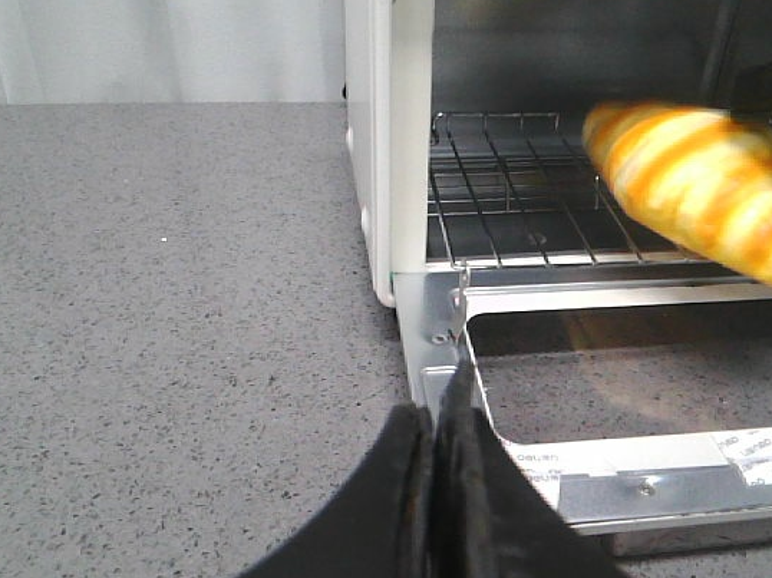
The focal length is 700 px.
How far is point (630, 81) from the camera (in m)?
0.564
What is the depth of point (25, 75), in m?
0.652
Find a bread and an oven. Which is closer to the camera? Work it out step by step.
Bread: at (699, 177), depth ≈ 32.5 cm
Oven: at (683, 403), depth ≈ 35.7 cm
Comparison: 32.5 < 35.7
Closer to the camera: bread
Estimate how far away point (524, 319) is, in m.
0.414
